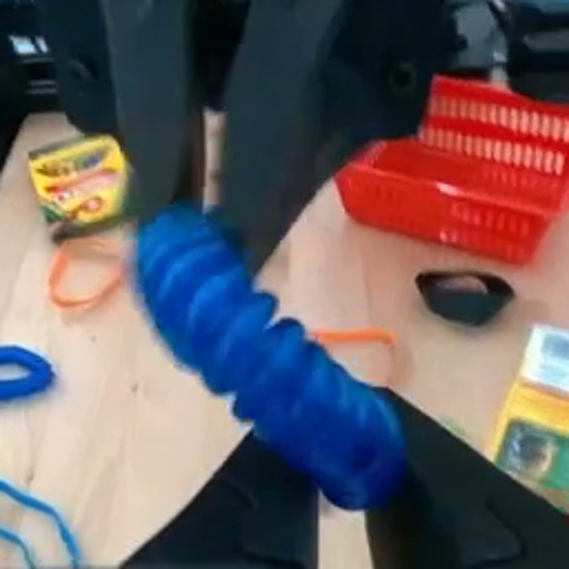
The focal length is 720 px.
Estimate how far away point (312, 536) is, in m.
0.07
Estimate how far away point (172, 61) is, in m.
0.10
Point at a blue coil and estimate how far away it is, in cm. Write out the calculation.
Location: (327, 423)
Endpoints: (139, 235), (390, 489)
Span in pixels = √((390 − 139)² + (489 − 235)²) = 357 px
Actual span ≈ 4.2 cm
Distance from the camera = focal length × actual span ÷ span in pixels = 720 × 4.2 ÷ 357 = 8.5 cm
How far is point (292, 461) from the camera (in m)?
0.08
